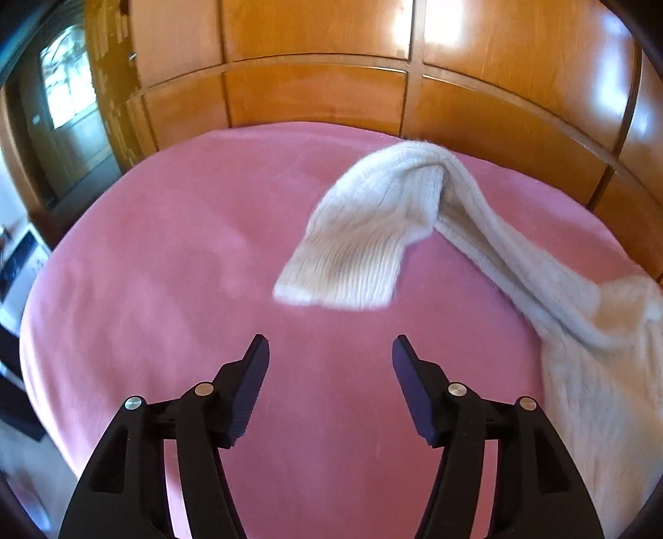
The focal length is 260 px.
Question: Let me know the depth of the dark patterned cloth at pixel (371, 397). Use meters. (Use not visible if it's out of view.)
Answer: not visible

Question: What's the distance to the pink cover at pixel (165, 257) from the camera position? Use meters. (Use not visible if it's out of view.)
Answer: 0.200 meters

